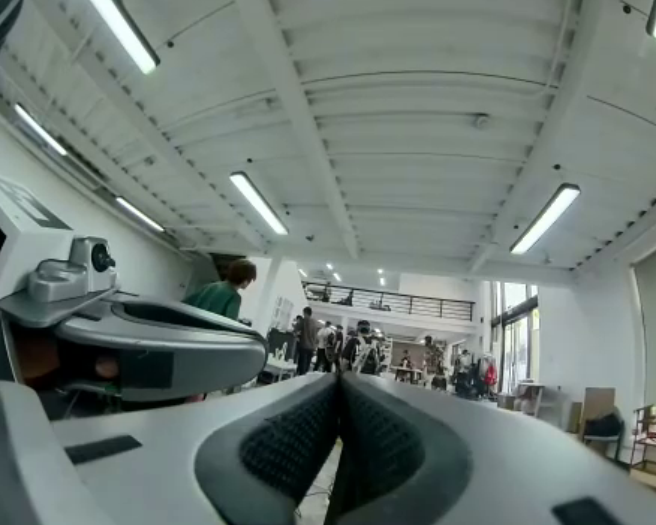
In this image, the depth of the spot at <503, 202> is roughly 6.8 ft.
Looking through the camera, the spot at <249, 147> is about 7.6 ft away.
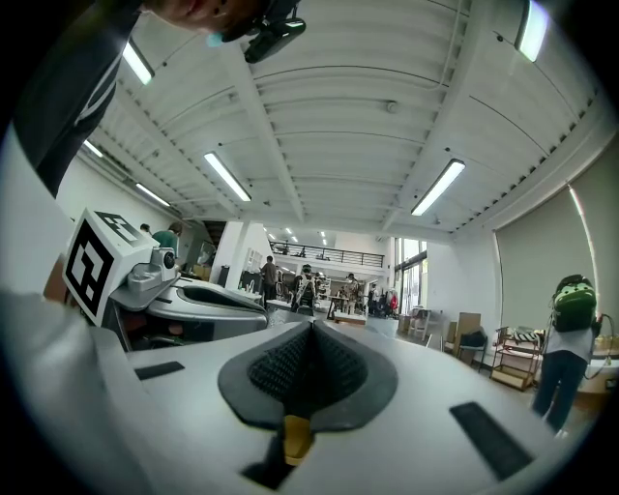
In this image, the depth of the spot at <335, 130> is roughly 4.8 ft.
Looking through the camera, the spot at <310, 225> is about 11.8 ft away.
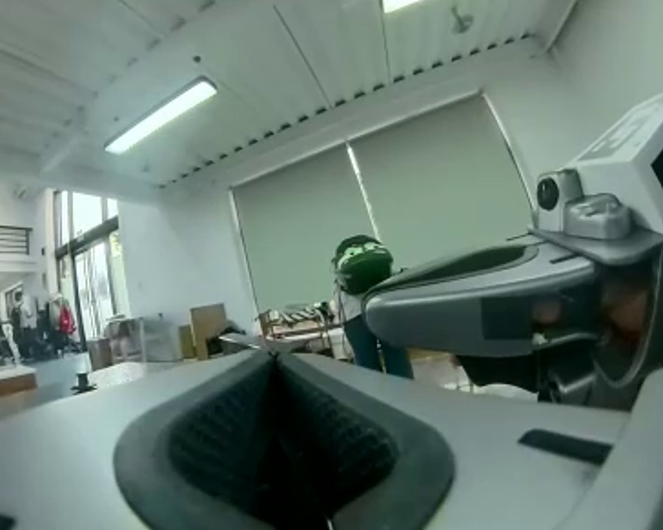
In this image, the depth of the spot at <461, 48> is roughly 8.4 ft.
Looking through the camera, the spot at <308, 99> is about 9.1 ft away.
